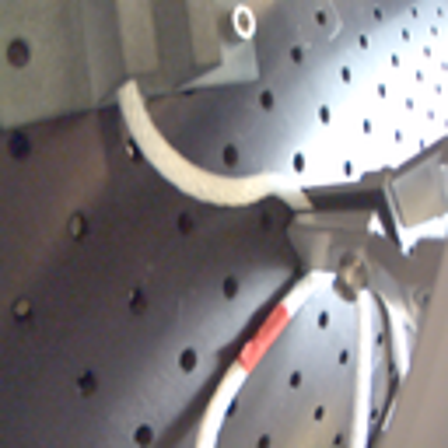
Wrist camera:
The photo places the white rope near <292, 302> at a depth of 0.14 m.
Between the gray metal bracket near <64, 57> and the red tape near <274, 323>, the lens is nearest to the gray metal bracket.
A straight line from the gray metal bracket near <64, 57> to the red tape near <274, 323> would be 0.10 m long.
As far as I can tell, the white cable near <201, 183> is 0.11 m from the camera.
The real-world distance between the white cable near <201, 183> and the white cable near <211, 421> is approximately 0.06 m.
